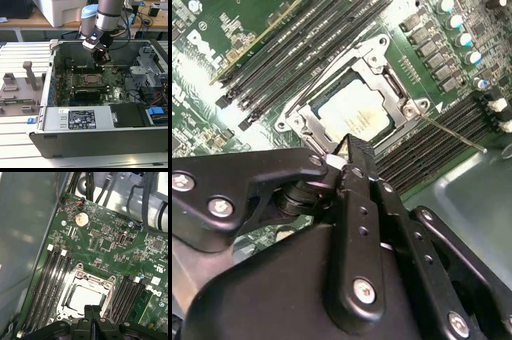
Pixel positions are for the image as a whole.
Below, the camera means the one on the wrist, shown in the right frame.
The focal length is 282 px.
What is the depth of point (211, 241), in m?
0.068
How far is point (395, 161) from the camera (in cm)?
23.2
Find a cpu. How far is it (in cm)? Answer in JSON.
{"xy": [354, 117], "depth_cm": 20.8}
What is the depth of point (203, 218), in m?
0.066
